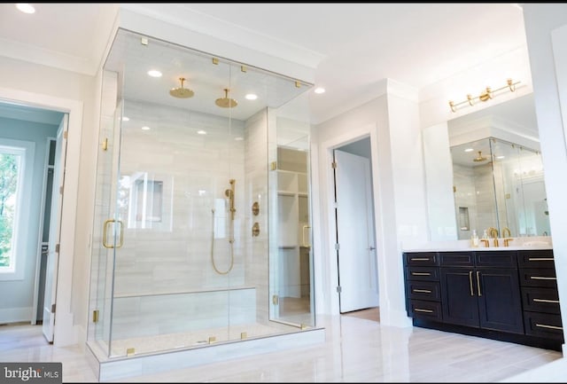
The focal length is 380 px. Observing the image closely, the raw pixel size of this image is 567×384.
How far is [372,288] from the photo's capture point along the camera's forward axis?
580 centimetres

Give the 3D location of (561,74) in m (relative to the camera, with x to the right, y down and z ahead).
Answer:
(2.19, -0.93, 3.02)

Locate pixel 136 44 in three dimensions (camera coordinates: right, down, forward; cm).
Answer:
(-125, -125, 326)

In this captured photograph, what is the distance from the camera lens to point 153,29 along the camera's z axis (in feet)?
10.4

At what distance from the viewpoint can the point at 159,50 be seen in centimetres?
337

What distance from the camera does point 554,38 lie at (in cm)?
307

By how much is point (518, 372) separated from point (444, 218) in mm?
2194

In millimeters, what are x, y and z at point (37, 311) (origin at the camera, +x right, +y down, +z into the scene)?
(-3209, 1561, 4992)

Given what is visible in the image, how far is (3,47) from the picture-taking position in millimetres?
3611

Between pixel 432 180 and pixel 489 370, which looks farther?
pixel 432 180

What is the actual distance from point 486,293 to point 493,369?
40.5 inches

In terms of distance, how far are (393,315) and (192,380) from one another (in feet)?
8.61

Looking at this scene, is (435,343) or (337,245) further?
(337,245)

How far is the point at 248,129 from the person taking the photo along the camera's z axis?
4.61 metres

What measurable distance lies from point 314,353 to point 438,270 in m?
1.68

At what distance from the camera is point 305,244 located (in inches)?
166

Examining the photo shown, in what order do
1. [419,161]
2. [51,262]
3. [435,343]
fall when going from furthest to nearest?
[419,161]
[51,262]
[435,343]

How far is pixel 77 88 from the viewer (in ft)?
13.0

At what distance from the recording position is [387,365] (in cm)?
278

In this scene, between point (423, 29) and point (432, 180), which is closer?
point (423, 29)

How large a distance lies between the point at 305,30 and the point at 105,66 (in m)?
1.90

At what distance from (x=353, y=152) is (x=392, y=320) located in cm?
287

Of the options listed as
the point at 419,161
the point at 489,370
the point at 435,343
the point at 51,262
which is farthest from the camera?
the point at 419,161
